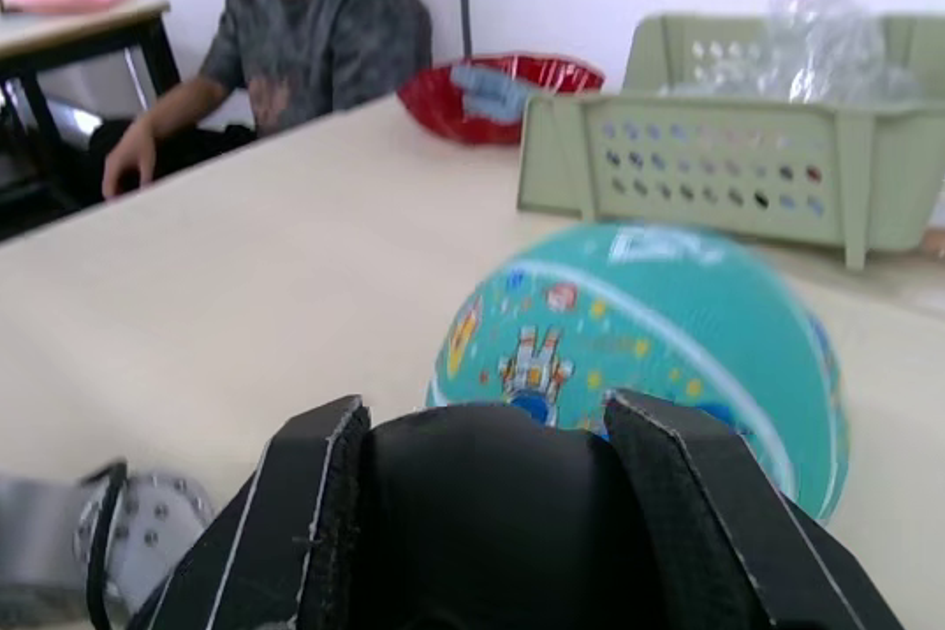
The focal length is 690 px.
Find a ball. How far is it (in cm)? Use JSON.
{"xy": [667, 312], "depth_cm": 23.8}
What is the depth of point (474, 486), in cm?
7.9
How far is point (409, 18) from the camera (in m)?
1.108
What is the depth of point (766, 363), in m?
0.234
